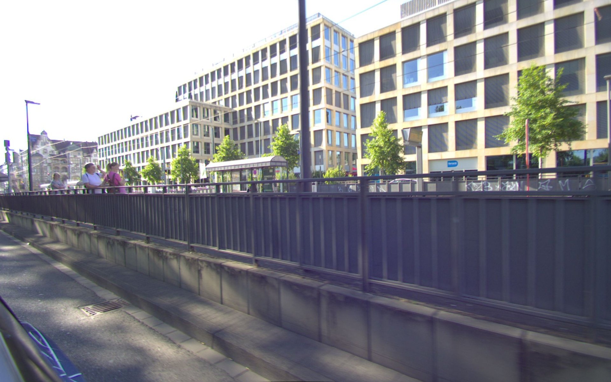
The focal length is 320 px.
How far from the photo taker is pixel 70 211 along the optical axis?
8.61 metres

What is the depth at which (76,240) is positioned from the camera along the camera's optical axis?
7637 millimetres

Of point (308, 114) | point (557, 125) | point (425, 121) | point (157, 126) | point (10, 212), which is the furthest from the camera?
point (157, 126)

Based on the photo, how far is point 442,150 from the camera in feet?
111

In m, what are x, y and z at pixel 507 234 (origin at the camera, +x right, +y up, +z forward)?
(1.27, -0.27, 1.95)

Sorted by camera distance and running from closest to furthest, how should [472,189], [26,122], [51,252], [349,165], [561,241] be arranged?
1. [561,241]
2. [472,189]
3. [51,252]
4. [26,122]
5. [349,165]

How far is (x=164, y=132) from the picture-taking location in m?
74.2

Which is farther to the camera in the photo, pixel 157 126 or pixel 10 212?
pixel 157 126

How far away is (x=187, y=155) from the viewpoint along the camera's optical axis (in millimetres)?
56155

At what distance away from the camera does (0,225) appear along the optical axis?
1492cm

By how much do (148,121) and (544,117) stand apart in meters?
80.4

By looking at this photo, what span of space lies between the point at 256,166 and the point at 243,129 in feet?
167

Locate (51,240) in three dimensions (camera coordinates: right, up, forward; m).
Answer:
(-7.34, -1.46, 9.35)

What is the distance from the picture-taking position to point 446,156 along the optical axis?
109 feet

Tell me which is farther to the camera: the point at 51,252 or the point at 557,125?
the point at 557,125

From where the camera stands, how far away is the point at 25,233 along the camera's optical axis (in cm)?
1139

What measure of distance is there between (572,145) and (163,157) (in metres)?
61.4

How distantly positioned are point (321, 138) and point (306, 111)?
55354 millimetres

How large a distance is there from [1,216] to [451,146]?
3586 centimetres

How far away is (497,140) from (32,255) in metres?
28.5

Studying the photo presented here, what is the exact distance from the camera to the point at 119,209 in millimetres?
6168

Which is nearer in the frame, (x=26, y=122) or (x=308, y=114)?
(x=308, y=114)

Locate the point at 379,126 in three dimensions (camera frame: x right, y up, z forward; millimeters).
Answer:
(7734, 6060, 31362)
